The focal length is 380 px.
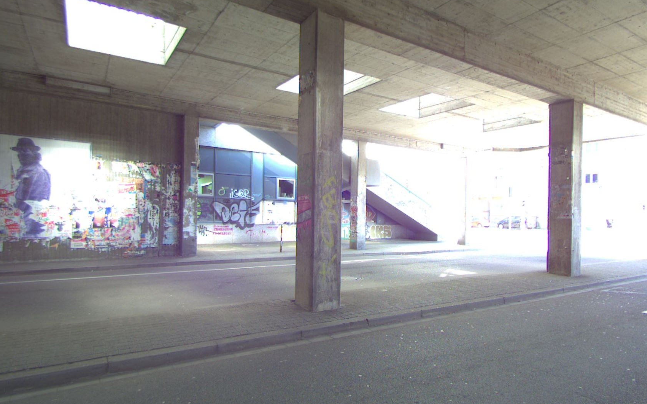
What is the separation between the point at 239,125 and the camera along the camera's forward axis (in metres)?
15.6

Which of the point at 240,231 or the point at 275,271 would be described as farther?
the point at 240,231

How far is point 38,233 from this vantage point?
1017 cm

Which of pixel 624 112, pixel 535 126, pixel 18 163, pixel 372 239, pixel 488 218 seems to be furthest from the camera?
pixel 488 218

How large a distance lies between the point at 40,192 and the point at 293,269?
887 cm

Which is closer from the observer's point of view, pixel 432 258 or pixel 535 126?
pixel 432 258

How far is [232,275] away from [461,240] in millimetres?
14484

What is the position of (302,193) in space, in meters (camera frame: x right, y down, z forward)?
(-0.30, -0.11, 5.38)

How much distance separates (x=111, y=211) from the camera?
1114cm

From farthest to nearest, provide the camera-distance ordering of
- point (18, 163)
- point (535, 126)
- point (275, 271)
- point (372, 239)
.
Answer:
point (372, 239), point (535, 126), point (18, 163), point (275, 271)

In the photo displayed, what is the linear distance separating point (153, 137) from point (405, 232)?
50.3 feet

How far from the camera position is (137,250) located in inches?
454

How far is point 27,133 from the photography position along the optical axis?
10.1 meters

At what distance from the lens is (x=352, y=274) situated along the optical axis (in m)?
8.95

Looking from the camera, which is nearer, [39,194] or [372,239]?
[39,194]

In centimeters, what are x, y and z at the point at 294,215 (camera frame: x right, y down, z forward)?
(-42, 19, 550)

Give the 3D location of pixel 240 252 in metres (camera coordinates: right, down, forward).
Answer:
(-2.89, 1.69, 12.94)

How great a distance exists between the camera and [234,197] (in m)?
16.8

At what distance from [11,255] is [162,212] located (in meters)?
3.97

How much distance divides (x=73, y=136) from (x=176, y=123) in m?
2.91

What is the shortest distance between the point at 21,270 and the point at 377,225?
16222 mm

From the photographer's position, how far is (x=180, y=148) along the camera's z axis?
1210cm

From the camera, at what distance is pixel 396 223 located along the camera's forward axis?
2223 cm
